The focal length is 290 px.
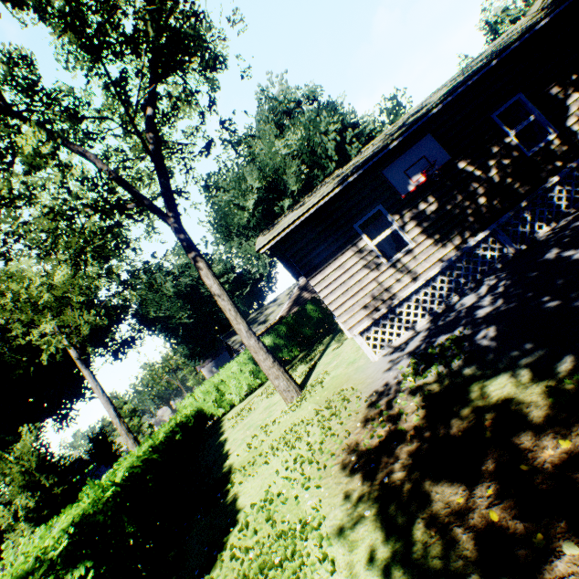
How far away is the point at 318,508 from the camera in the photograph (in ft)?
14.3

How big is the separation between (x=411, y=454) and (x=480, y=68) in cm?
898

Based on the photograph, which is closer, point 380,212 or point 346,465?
point 346,465

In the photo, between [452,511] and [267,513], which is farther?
[267,513]

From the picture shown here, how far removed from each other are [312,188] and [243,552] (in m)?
30.5

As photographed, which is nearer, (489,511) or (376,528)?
(489,511)

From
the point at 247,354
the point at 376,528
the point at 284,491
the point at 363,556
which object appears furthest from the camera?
the point at 247,354

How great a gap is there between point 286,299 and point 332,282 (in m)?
22.3

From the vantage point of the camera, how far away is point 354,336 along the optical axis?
8.81 metres

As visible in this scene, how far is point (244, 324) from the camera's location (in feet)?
38.5

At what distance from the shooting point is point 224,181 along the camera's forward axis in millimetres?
36384

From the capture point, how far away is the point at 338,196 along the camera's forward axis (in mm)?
8731

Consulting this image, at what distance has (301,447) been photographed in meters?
6.75

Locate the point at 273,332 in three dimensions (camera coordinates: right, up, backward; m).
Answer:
(-1.25, -3.39, -22.88)

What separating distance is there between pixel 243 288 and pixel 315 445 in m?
46.7

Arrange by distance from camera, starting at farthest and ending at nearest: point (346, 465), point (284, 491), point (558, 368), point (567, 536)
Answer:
point (284, 491), point (346, 465), point (558, 368), point (567, 536)

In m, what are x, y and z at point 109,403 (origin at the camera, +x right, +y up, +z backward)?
(-12.80, -8.06, -20.67)

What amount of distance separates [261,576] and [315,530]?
93 centimetres

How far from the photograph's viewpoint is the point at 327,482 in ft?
15.7

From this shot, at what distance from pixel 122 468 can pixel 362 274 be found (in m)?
7.67

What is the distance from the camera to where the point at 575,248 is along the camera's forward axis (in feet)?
19.8

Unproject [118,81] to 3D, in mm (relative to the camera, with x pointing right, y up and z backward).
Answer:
(-7595, 9222, -12961)

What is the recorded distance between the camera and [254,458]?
8.23m
